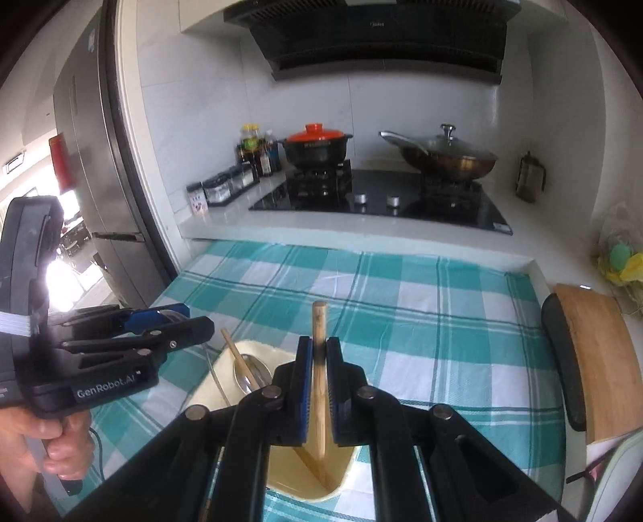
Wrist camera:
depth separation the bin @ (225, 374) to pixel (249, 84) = 618mm
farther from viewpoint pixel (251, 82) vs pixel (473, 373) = pixel (251, 82)
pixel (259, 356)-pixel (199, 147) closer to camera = pixel (259, 356)
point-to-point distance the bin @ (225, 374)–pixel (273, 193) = 681mm
